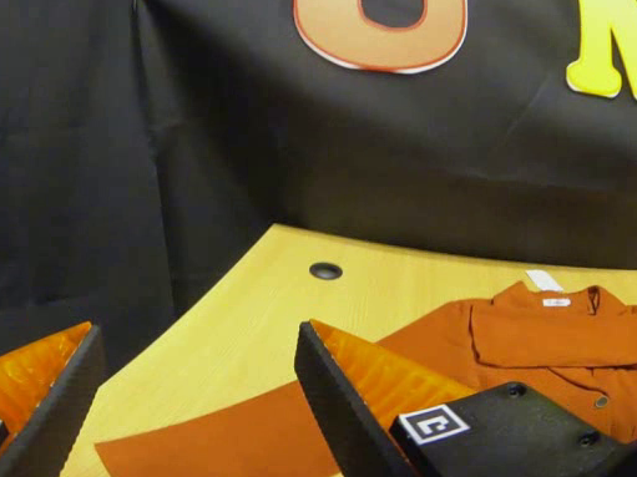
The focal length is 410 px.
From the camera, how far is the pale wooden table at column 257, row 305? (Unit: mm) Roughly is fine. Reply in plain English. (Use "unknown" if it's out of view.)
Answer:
The z-distance from the camera to the pale wooden table at column 257, row 305 is 536 mm.
